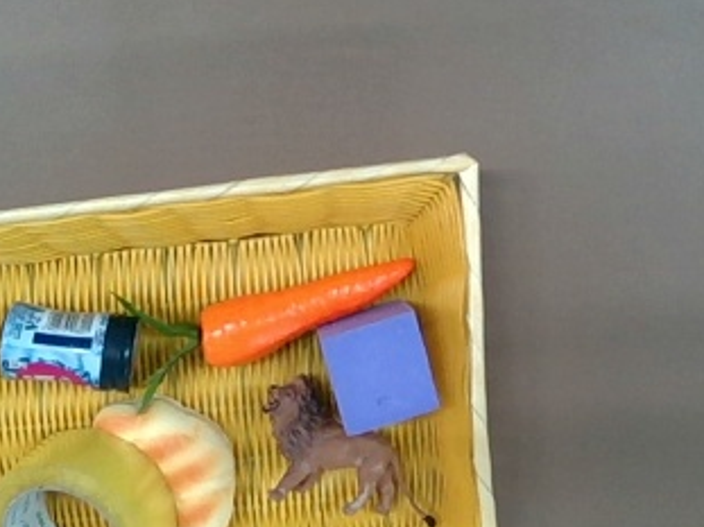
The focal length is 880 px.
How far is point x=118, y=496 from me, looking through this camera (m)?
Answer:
Its depth is about 0.506 m.
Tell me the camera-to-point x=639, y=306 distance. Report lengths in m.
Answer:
I'd estimate 0.585 m.
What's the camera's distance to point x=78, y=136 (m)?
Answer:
0.550 m.
